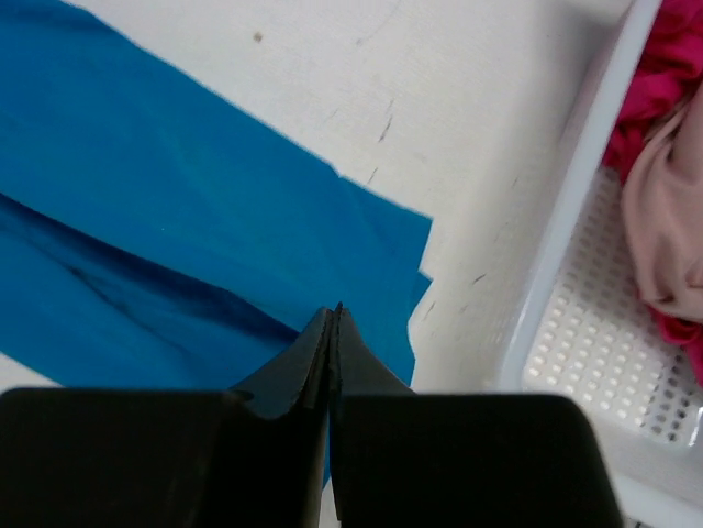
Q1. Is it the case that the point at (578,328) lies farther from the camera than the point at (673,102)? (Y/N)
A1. Y.

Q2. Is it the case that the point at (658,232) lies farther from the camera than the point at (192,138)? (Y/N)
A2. N.

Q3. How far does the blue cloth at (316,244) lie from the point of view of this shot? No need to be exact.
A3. 0.29 m.

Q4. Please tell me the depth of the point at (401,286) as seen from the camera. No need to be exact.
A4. 0.30 m.

